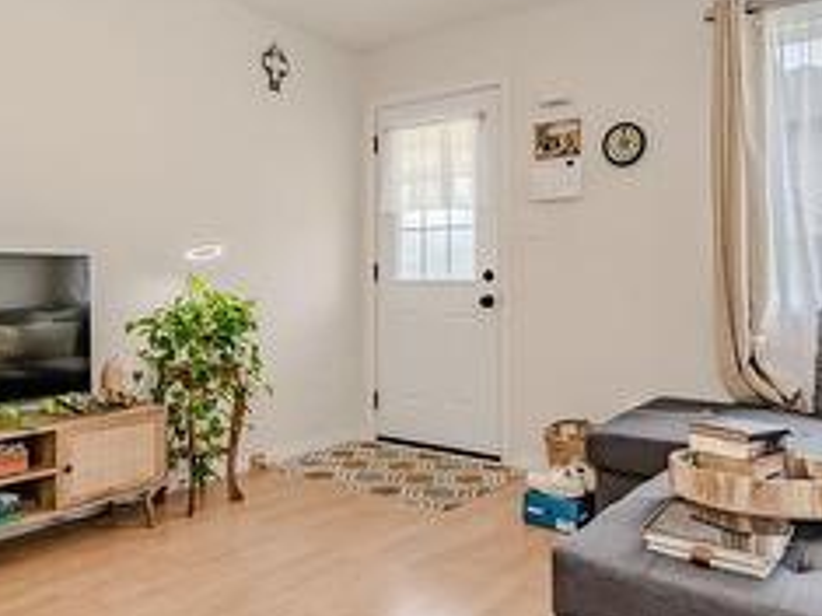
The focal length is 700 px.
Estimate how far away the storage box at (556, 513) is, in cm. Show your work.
Endpoints: (521, 506), (591, 516)
Physical span ≈ 30.0 cm
Apparent span = √((591 − 521)² + (516 − 506)²) = 71 px
Depth = focal length × physical span / apparent span = 700 × 30.0 / 71 = 295.8 cm
